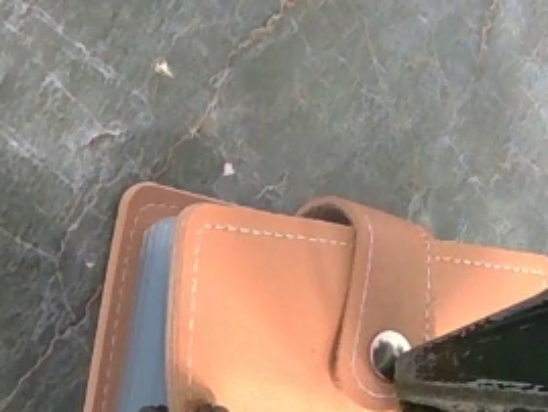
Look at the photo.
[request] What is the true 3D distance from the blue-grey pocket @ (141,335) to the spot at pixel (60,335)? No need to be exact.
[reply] 18 mm
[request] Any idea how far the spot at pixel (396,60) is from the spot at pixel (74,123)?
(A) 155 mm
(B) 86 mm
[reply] (B)
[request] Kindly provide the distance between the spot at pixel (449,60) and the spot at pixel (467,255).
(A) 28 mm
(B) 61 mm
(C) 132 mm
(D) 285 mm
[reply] (B)
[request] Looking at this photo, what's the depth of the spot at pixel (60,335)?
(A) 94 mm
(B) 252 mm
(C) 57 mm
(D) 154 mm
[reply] (D)
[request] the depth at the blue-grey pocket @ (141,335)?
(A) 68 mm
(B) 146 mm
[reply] (B)
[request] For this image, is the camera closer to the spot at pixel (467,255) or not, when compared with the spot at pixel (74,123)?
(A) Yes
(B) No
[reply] (B)
